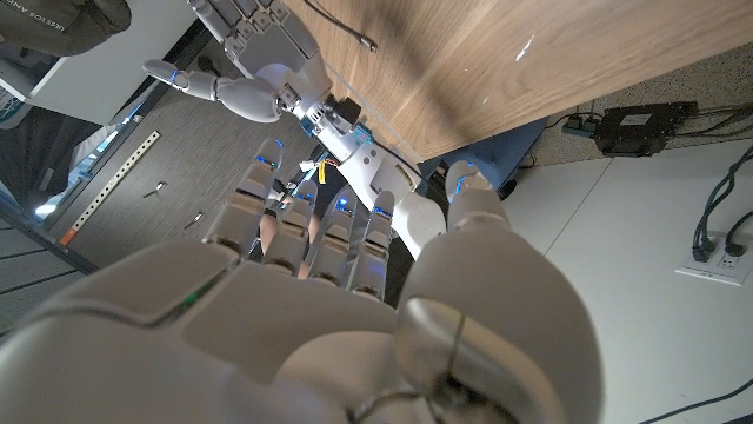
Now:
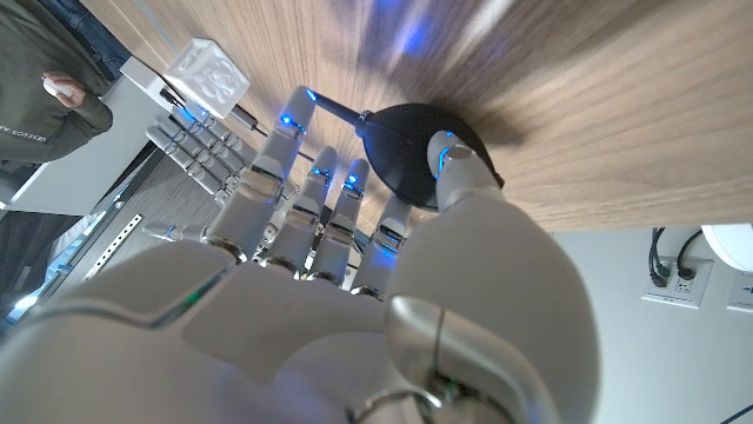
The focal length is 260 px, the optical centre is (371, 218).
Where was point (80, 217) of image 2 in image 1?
[99, 126]
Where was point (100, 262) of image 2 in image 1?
[119, 174]
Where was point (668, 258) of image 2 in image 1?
[717, 233]
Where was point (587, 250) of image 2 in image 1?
[622, 218]
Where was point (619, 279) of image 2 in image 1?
[652, 251]
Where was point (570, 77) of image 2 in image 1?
out of view
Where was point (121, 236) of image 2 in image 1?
[139, 151]
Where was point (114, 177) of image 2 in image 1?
[132, 88]
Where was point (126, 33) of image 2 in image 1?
out of view
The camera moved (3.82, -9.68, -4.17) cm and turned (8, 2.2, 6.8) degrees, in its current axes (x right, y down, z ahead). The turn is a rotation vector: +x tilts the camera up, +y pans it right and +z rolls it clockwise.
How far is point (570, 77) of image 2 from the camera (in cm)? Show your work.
Match in image 1: out of view, so can't triangulate
Depth ≈ 10.4 cm
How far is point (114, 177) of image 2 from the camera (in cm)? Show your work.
Match in image 1: (132, 88)
Lens distortion: small, but non-square pixels can throw off triangulation
Depth ≈ 179.0 cm
